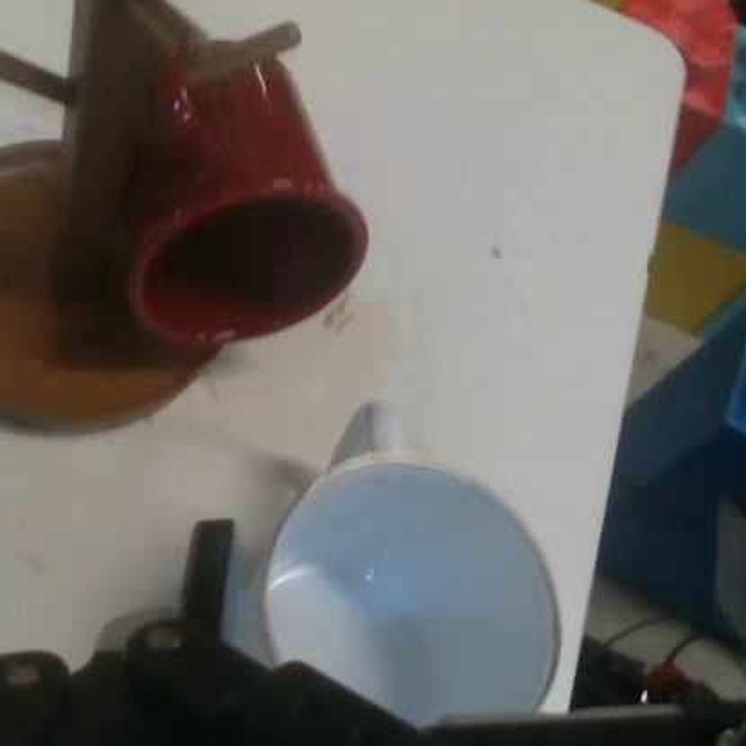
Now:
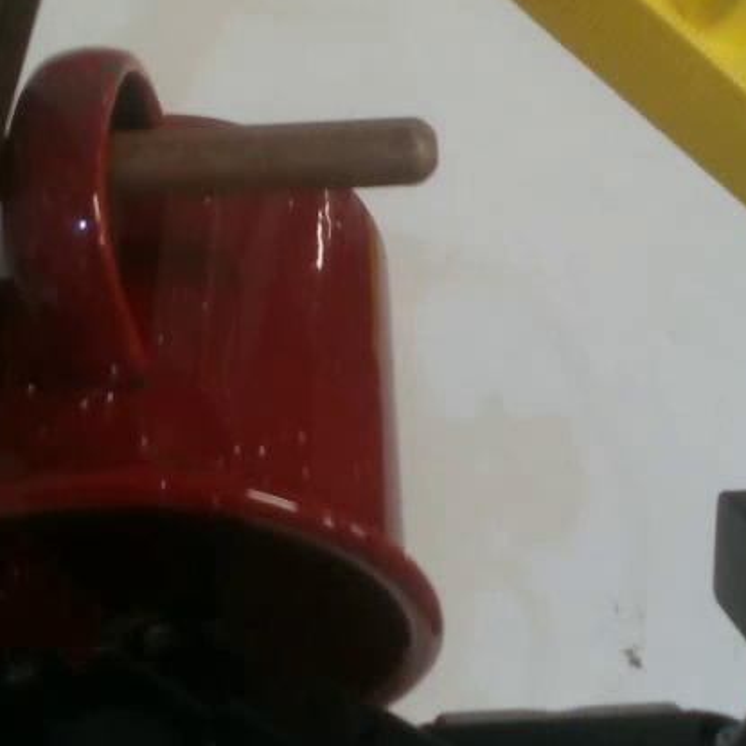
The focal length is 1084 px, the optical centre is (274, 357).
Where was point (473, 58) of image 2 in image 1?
out of view
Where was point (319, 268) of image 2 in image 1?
[265, 94]
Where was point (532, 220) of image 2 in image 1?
[374, 22]
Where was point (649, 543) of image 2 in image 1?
[492, 192]
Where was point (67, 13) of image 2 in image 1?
out of view
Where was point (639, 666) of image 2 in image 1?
[499, 257]
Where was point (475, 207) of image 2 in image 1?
[336, 27]
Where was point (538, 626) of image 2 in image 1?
[438, 252]
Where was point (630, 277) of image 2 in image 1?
[444, 39]
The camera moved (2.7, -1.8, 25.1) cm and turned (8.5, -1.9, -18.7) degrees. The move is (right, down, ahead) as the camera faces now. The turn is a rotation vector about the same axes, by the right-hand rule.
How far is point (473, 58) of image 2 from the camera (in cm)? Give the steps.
Same point in image 1: out of view, so can't triangulate
Depth ~ 45.6 cm
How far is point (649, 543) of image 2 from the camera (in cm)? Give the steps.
Same point in image 1: (492, 192)
Lens distortion: small
Corrected for the turn = (492, 192) rotated by (-8.5, 1.9, 18.7) degrees = (543, 435)
Shift in y = 435 - 543 = -108 px
Pixels from centre = 435 - 357 = 78 px
Depth = (focal length * move down - pixels from centre * move ahead) / shift = (1084 * (-1.8) - 78 * 25.1) / (-108) = (-1951.2 - 1957.8) / (-108) = -3909 / (-108) = 36.2 cm
